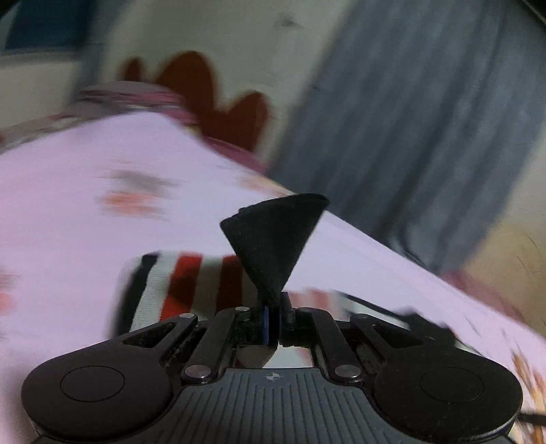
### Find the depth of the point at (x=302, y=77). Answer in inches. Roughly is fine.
Its depth is about 50 inches.

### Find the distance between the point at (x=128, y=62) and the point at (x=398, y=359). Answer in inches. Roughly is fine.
Around 82 inches.

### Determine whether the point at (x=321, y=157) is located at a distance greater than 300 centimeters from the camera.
No

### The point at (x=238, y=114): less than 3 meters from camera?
Yes

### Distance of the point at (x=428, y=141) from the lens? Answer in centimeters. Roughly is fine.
122 centimeters, roughly.

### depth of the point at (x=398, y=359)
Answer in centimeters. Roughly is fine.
That's 6 centimeters.

